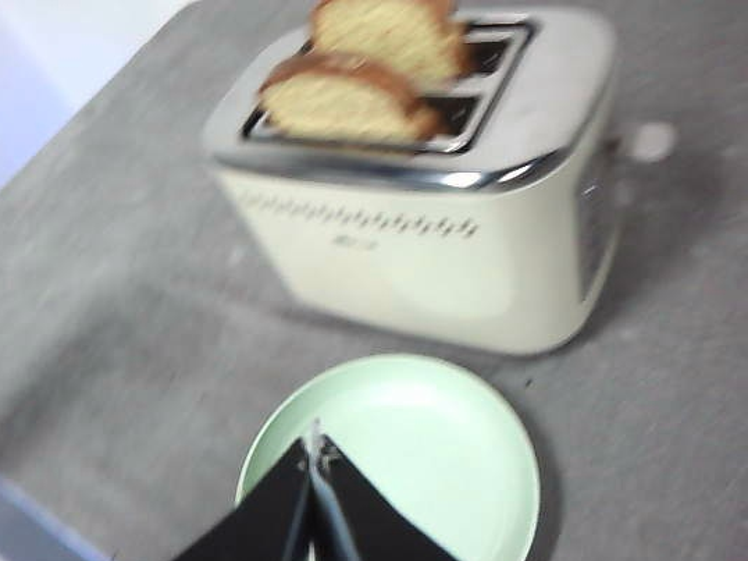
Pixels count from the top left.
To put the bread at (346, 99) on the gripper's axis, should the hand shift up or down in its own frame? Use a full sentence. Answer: In gripper coordinates, pointing straight at the bread at (346, 99) requires the gripper to move up.
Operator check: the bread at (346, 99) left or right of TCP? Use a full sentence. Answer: The side of the gripper that the bread at (346, 99) is on is the right.
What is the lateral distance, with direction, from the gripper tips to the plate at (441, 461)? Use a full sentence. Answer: The left-right offset of the plate at (441, 461) with respect to the end effector is 8.7cm to the right.
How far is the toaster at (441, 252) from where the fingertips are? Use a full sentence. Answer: Measured at the fingertips, my distance to the toaster at (441, 252) is 25.8cm.
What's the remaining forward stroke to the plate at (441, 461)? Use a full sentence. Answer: The fingertips would draw even with the plate at (441, 461) after a forward move of 24.8cm.
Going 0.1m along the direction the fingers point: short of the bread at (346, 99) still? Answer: Yes
